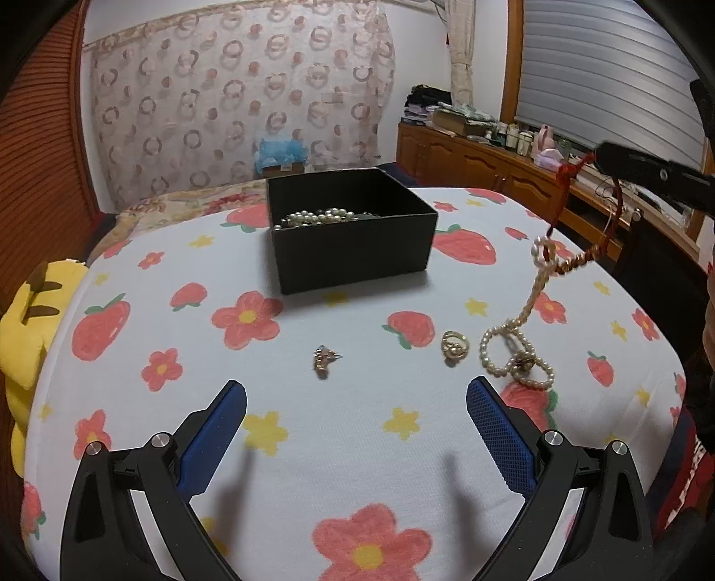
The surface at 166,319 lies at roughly 18 centimetres from the camera.
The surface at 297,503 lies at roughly 10 centimetres from the camera.
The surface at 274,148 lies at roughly 172 centimetres from the camera.
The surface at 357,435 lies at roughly 13 centimetres from the camera.
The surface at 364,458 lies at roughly 12 centimetres from the camera.
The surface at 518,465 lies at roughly 6 centimetres from the camera.
